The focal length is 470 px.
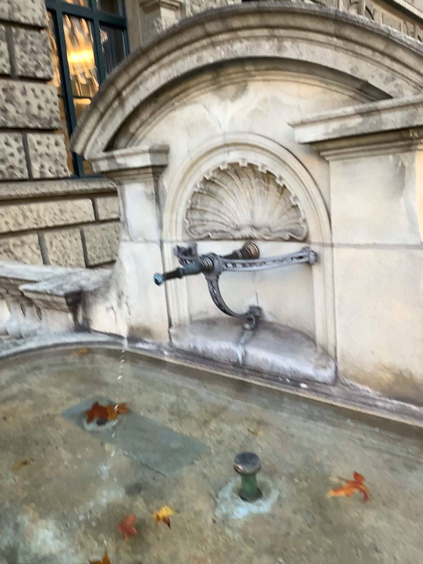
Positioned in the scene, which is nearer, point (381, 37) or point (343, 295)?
point (381, 37)

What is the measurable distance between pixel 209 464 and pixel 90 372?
105 cm

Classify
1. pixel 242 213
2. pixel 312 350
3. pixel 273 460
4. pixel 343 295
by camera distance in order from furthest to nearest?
pixel 242 213, pixel 312 350, pixel 343 295, pixel 273 460

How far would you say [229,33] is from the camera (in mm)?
1683

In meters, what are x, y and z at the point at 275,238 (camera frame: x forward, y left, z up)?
(2.01, -0.28, 0.16)

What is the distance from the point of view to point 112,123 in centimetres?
220

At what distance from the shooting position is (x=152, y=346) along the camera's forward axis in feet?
8.14

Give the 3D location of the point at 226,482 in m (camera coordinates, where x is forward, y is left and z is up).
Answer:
(1.50, -0.05, -0.66)

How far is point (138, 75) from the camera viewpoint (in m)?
1.97

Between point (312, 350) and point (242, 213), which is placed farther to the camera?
point (242, 213)

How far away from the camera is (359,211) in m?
1.60

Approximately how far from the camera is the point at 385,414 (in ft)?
5.52

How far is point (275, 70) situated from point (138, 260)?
3.75 feet

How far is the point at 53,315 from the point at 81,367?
0.38 meters

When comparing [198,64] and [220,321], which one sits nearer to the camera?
[198,64]

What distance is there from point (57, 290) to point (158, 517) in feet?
6.20

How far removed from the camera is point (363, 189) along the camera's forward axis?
157 centimetres

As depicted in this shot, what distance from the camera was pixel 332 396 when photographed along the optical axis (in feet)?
5.99

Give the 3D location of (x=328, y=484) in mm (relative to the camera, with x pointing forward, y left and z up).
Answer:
(1386, -349, -618)

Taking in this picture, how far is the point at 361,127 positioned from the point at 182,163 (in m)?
0.90

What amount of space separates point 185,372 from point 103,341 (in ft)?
1.95

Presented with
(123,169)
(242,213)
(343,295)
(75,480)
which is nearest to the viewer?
(75,480)

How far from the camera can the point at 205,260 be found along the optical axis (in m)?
1.90
